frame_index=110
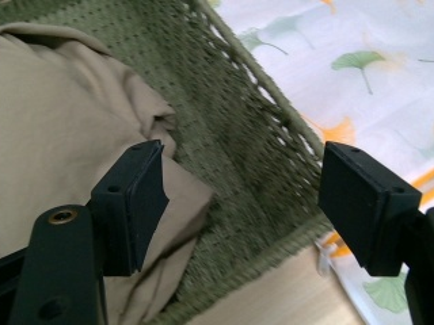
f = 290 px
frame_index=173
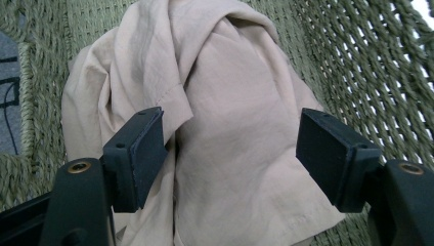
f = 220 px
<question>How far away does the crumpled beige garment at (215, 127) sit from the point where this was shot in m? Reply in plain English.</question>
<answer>The depth of the crumpled beige garment at (215, 127) is 0.143 m.</answer>
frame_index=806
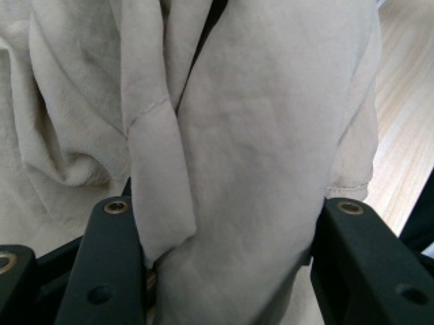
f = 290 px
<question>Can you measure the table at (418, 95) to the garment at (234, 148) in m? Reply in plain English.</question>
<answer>The distance of the table at (418, 95) from the garment at (234, 148) is about 0.205 m.</answer>
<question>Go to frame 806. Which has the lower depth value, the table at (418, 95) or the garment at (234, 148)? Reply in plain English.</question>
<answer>The table at (418, 95) and the garment at (234, 148) differ in depth, and the closer of them is the garment.</answer>
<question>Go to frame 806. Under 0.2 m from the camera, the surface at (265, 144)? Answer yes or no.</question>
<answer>yes</answer>
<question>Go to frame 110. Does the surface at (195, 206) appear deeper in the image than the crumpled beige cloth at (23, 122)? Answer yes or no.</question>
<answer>yes</answer>
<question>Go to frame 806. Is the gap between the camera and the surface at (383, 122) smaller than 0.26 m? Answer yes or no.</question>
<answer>yes</answer>
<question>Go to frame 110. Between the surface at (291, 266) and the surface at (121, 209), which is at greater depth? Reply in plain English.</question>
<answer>Checking the surface at (291, 266) against the surface at (121, 209), the farther from the camera turns out to be the surface at (291, 266).</answer>
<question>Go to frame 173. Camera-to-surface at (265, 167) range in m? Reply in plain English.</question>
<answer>The surface at (265, 167) has a depth from the camera of 0.161 m.</answer>
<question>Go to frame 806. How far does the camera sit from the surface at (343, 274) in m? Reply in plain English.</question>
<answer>From the lens, the surface at (343, 274) is about 0.066 m away.</answer>
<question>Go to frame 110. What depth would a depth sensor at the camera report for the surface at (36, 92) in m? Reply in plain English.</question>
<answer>Looking through the camera, the surface at (36, 92) is about 0.185 m away.</answer>
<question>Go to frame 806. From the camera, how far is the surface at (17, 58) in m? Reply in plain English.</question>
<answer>The depth of the surface at (17, 58) is 0.102 m.</answer>
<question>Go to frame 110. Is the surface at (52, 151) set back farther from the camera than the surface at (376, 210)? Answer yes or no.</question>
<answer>yes</answer>
